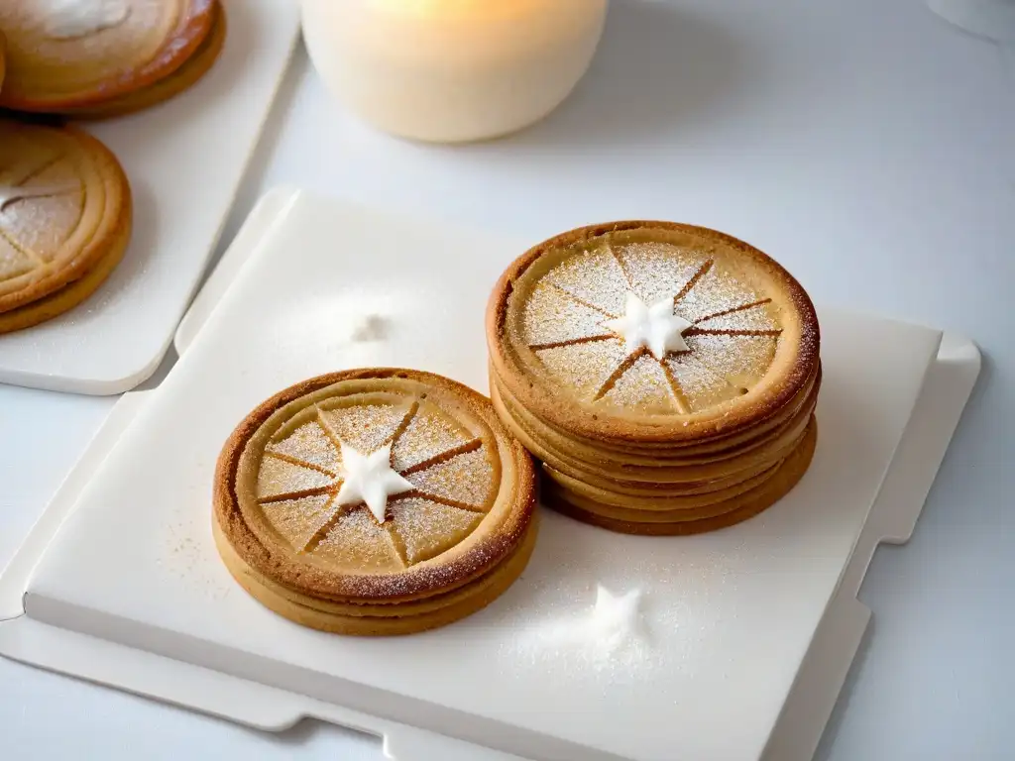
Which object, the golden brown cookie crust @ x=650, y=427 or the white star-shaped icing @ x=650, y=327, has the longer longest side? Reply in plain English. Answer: Judging true size, the larger of the golden brown cookie crust @ x=650, y=427 and the white star-shaped icing @ x=650, y=327 is the golden brown cookie crust.
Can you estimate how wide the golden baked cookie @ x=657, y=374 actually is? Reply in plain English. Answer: The golden baked cookie @ x=657, y=374 measures 7.8 cm across.
